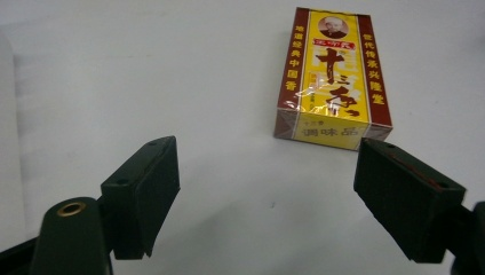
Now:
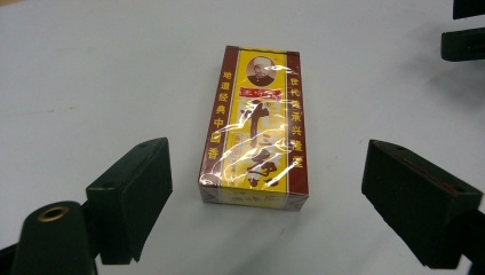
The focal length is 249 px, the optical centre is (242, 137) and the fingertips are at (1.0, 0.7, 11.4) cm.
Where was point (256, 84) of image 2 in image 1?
[329, 37]
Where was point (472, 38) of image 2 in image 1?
out of view
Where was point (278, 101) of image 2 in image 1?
[352, 51]
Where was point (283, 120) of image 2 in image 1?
[359, 66]
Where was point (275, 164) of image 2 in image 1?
[354, 99]
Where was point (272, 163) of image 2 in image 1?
[352, 98]
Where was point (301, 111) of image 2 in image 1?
[377, 60]
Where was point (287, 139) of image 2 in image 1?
[365, 80]
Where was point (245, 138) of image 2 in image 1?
[322, 76]
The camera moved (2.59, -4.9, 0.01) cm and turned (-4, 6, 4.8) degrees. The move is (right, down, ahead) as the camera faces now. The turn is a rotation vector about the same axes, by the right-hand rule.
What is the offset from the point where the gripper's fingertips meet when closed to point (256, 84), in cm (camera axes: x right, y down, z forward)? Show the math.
Match in image 1: (329, 37)
Lens distortion: small
With the camera's turn undone = (329, 37) rotated by (4, -6, -4.8) degrees = (294, 14)
Shift in y = 14 - 84 = -70 px
Pixels from centre = 14 - 137 = -123 px
Depth = (focal length × move down - pixels from centre × move ahead) / shift = (249 × (-4.9) - (-123) × 0.01) / (-70) = (-1220.1 - (-1.23)) / (-70) = -1218.87 / (-70) = 17.4 cm
Right of the camera = (x - centre x) × depth / focal length = (256 - 242) × 17.4 / 249 = 1.0 cm
Down from the camera = (y - centre y) × depth / focal length = (84 - 137) × 17.4 / 249 = -3.7 cm
Offset = (right, down, depth) - fingertips = (1.0, -3.7, 17.4) - (1.0, 0.7, 11.4) = (0.0, -4.4, 6.0) cm
If I closed now, would that point be between the fingertips? no
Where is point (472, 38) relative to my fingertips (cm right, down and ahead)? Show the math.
Match in image 1: out of view, so can't triangulate
Depth by eye ≈ 18.2 cm
Right of the camera ≈ 17.0 cm
Down from the camera ≈ -7.3 cm
Offset = (right, down, depth) - fingertips = (17.0, -7.3, 18.2) - (1.0, 0.7, 11.4) = (16.0, -8.0, 6.8) cm
If I closed now, would that point be between the fingertips? no
